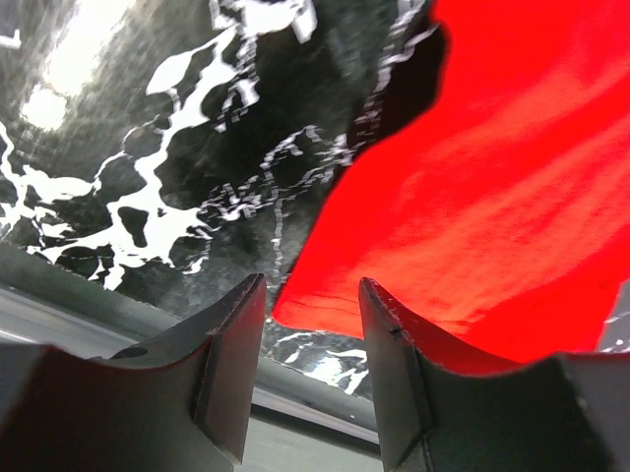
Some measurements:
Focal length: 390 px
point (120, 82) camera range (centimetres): 11.1
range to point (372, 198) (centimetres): 14.8
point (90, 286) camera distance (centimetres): 14.8
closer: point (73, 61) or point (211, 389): point (211, 389)
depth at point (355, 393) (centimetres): 21.8
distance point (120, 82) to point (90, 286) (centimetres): 8.1
